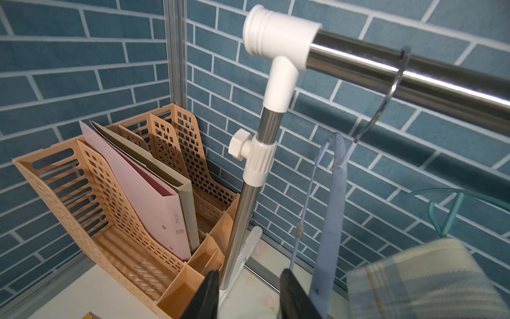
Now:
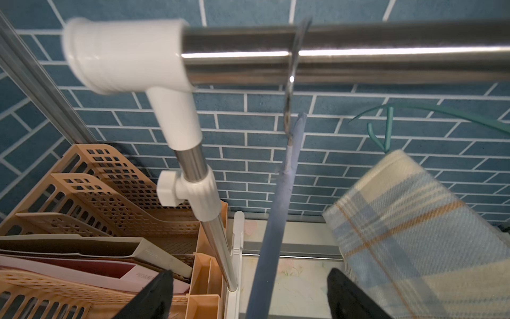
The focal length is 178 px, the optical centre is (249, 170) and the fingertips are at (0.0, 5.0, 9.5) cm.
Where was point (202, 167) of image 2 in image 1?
[273, 135]
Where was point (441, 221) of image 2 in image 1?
out of view
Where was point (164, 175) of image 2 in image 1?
[240, 131]
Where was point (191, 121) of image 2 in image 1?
[288, 92]
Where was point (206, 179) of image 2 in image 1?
[271, 145]
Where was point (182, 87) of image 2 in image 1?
[299, 65]
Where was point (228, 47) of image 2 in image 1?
[344, 50]
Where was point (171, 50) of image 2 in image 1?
[306, 39]
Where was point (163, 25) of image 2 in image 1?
[308, 24]
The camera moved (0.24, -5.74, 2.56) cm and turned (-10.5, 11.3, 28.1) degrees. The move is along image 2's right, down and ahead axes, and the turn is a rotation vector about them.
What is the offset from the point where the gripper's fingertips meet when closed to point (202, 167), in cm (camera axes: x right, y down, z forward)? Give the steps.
Same point in image 1: (273, 135)
Lens distortion: small
With the camera's turn undone = (273, 135) rotated by (10.5, -11.3, -28.1) degrees = (211, 101)
Parallax in y = 101 - 167 = -66 px
Pixels from centre = 101 - 170 = -69 px
Depth = (focal length * move down - pixels from centre * move ahead) / parallax = (178 * (-5.74) - (-69) * 2.56) / (-66) = (-1021.72 - (-176.64)) / (-66) = -845.08 / (-66) = 12.8 cm
Right of the camera = (x - centre x) * depth / focal length = (202 - 249) * 12.8 / 178 = -3.4 cm
Down from the camera = (y - centre y) * depth / focal length = (167 - 170) * 12.8 / 178 = -0.2 cm
From the fingertips = (right, down, depth) - fingertips = (-3.4, -0.2, 12.8) - (0.0, 5.0, 9.5) = (-3.4, -5.2, 3.3) cm
Between the fingers? no
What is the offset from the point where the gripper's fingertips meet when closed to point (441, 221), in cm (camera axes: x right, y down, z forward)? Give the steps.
Same point in image 1: out of view, so can't triangulate
Depth by eye: about 21.1 cm
Right of the camera: about 22.9 cm
Down from the camera: about 5.5 cm
From the fingertips = (right, down, depth) - fingertips = (22.9, 5.5, 21.1) - (0.0, 5.0, 9.5) = (22.9, 0.5, 11.6) cm
Between the fingers? no
